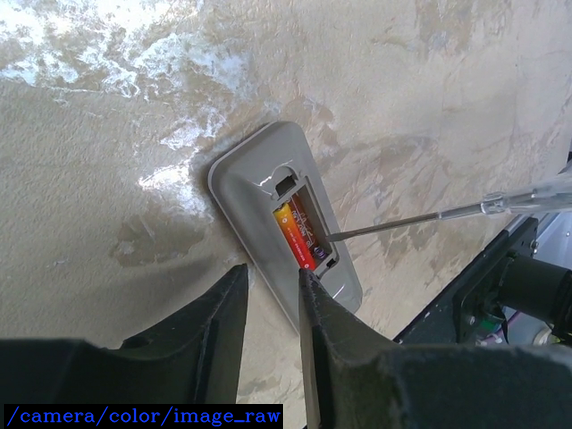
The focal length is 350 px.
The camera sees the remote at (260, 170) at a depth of 14 cm.
